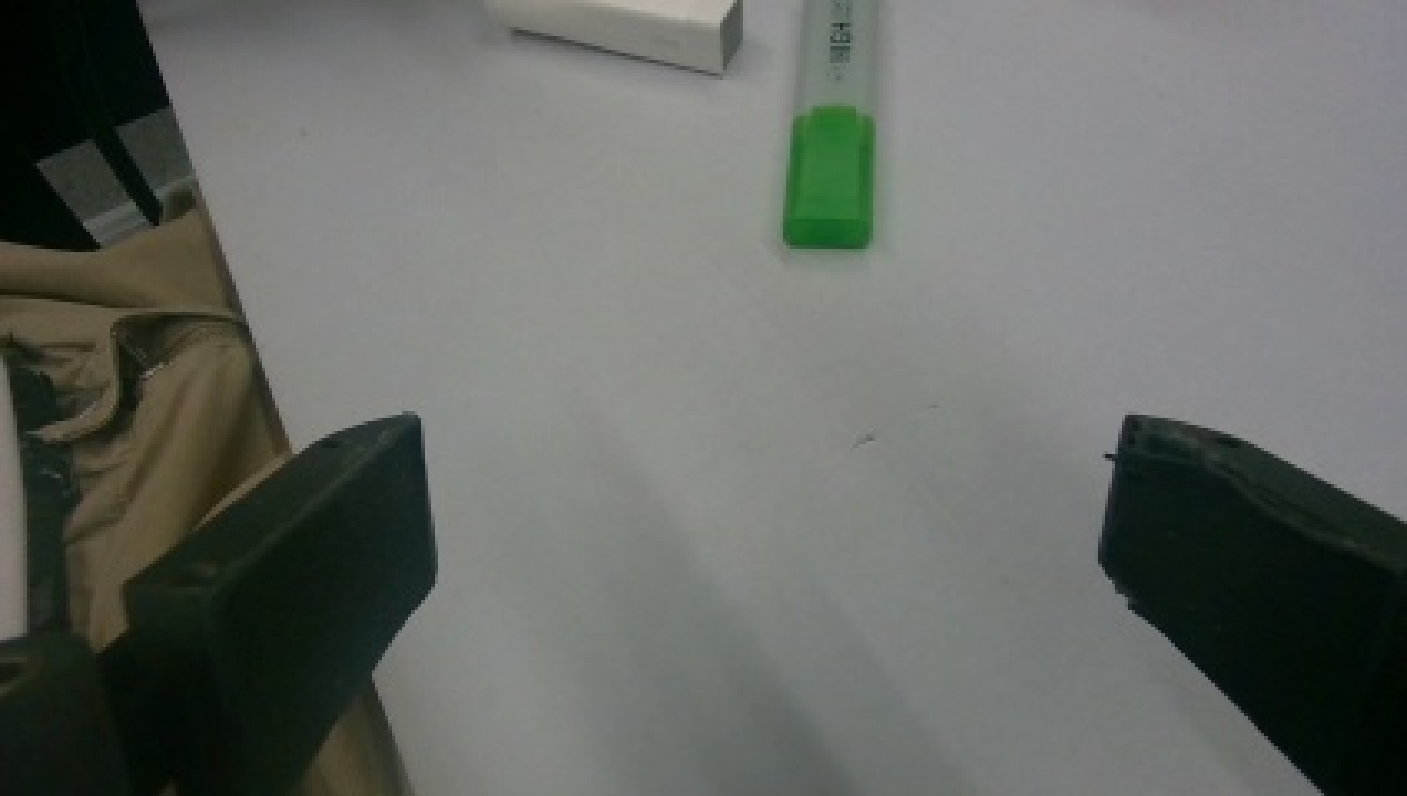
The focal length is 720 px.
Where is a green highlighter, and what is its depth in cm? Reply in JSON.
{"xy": [827, 223], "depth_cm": 19.3}
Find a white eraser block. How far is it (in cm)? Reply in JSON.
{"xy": [671, 41], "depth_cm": 23.7}
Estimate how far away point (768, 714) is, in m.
0.143
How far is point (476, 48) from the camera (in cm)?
26.8
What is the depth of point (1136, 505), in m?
0.086
